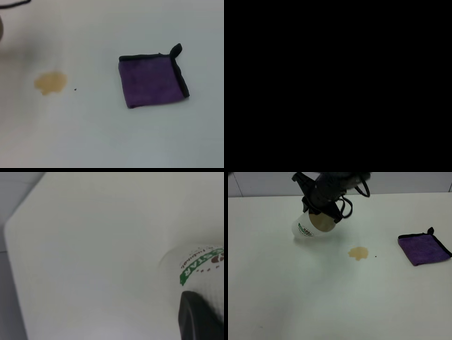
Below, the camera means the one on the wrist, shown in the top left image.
the stain at pixel 49,83, width

~0.06 metres

